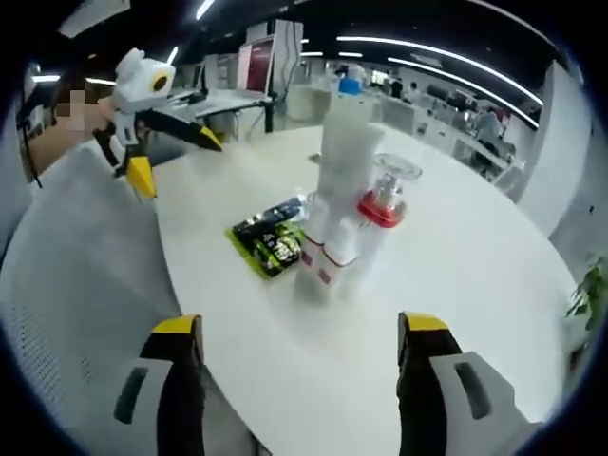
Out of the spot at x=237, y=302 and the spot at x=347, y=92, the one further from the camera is the spot at x=347, y=92.
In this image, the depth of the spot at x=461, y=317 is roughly 20.3cm.
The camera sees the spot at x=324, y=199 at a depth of 17.5cm.
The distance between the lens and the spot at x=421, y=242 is 31.2cm.
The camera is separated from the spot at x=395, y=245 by 30.3cm.
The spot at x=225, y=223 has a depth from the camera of 31.6cm.
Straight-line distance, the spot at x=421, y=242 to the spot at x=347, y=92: 303.4cm.
